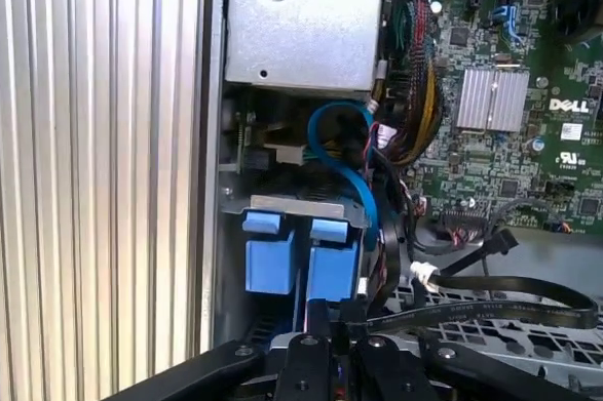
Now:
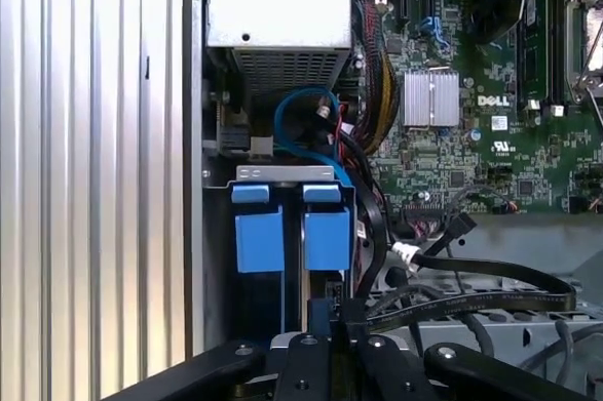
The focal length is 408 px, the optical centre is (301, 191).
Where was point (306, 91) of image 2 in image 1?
[340, 105]
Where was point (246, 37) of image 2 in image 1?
[263, 73]
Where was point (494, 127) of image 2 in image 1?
[564, 136]
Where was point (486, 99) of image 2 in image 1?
[560, 104]
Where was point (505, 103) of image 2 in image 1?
[584, 109]
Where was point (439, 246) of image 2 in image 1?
[471, 259]
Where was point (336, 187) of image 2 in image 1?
[345, 225]
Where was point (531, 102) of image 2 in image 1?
out of view
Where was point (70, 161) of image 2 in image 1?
[132, 131]
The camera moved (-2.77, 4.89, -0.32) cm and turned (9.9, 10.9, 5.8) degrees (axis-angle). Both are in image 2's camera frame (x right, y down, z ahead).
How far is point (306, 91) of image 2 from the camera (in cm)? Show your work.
Match in image 1: (340, 105)
Lens distortion: small
With the camera's turn undone = (340, 105) rotated by (-9.9, -10.9, -5.8) degrees = (257, 177)
Shift in y = 177 - 91 = 86 px
Pixels from centre = 177 - 191 = -14 px
Depth = (focal length * move down - pixels from centre * move ahead) / shift = (408 * 4.89 - (-14) * (-0.32)) / 86 = (1995.12 - 4.48) / 86 = 1990.64 / 86 = 23.1 cm
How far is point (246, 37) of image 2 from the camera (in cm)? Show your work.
Match in image 1: (263, 73)
Lens distortion: small
With the camera's turn undone = (263, 73) rotated by (-9.9, -10.9, -5.8) degrees = (177, 152)
Shift in y = 152 - 37 = 115 px
Pixels from centre = 152 - 191 = -39 px
Depth = (focal length * move down - pixels from centre * move ahead) / shift = (408 * 4.89 - (-39) * (-0.32)) / 115 = (1995.12 - 12.48) / 115 = 1982.64 / 115 = 17.2 cm
